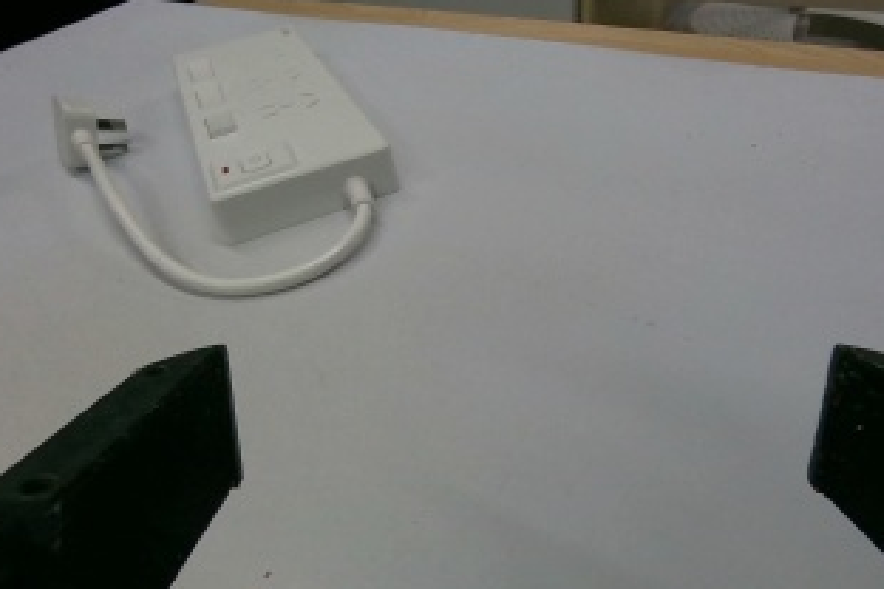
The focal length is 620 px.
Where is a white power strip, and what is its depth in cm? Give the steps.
Position in the image: (284, 137)
Endpoints: (196, 152), (357, 108)
Size in the image = sqrt((357 - 196)^2 + (152 - 108)^2) = 167 px
Physical size ≈ 8.4 cm
Distance = focal length * physical size / size in the image = 620 * 8.4 / 167 = 31.2 cm
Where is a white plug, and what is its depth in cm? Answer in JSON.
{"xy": [77, 120], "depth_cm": 33.9}
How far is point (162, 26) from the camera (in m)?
0.552
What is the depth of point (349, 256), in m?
0.269
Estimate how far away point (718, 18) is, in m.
1.709
